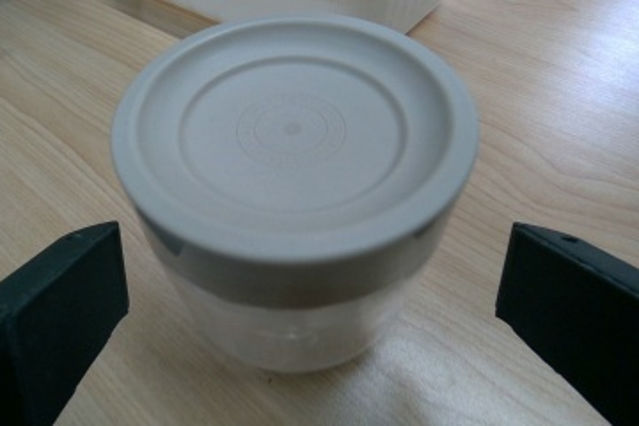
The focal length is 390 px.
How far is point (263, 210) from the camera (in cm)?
7.6
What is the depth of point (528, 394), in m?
0.127
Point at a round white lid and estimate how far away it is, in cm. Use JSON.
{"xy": [297, 123], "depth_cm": 9.1}
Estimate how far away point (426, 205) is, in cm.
6.8
